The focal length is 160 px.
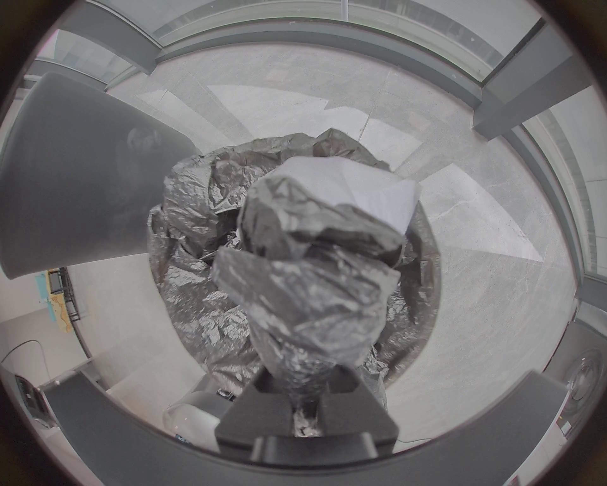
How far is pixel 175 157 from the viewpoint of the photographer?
244mm

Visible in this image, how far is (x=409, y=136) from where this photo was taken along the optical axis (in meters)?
0.290

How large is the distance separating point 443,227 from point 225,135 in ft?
1.877

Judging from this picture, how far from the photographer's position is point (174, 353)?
0.462 metres

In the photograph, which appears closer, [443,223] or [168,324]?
[443,223]

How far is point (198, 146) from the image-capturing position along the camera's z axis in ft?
1.215

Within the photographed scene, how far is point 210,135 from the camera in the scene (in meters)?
0.362

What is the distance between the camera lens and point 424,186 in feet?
0.973

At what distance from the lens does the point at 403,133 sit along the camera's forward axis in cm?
29.2

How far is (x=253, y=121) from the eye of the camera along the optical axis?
0.341 m

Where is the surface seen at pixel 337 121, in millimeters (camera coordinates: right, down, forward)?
(76, -273, 313)

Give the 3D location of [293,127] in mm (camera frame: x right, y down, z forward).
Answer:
(-22, -266, 329)

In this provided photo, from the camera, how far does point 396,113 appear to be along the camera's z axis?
0.288 m

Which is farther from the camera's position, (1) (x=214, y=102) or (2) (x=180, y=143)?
(1) (x=214, y=102)

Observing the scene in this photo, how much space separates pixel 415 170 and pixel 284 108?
338 millimetres

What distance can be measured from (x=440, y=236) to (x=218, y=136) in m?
0.599

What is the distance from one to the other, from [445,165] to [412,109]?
15.8 cm

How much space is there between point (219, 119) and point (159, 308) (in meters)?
0.654

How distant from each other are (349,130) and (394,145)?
10.5 centimetres

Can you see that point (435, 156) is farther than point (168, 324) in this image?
No

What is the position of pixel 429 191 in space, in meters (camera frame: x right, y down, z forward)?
(0.277, -0.112, 0.295)
